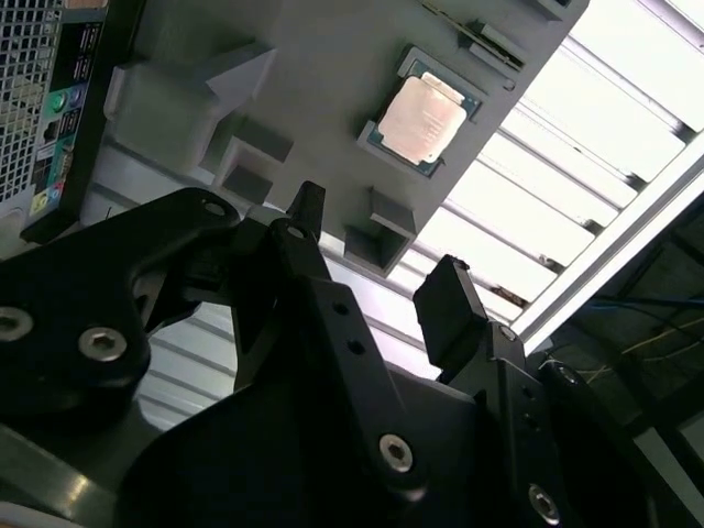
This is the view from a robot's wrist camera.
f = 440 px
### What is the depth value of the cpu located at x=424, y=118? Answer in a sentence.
The estimated depth of the cpu located at x=424, y=118 from the camera is 260 millimetres.

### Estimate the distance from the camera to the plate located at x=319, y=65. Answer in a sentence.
By my estimate, the plate located at x=319, y=65 is 260 millimetres from the camera.

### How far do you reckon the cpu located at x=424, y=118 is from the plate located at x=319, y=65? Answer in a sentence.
The vector from the cpu located at x=424, y=118 to the plate located at x=319, y=65 has a length of 70 millimetres.

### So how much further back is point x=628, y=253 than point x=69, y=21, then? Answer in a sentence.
The difference in camera distance, point x=628, y=253 minus point x=69, y=21, is 111 millimetres.

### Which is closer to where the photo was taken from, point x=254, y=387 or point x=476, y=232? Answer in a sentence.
Of point x=476, y=232 and point x=254, y=387, the one nearer the lens is point x=254, y=387.

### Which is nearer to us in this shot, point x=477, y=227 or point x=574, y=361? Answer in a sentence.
Of the two, point x=477, y=227 and point x=574, y=361, the one nearest the camera is point x=477, y=227.

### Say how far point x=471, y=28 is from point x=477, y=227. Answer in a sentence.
Going straight from point x=471, y=28 to point x=477, y=227 covers 132 millimetres.

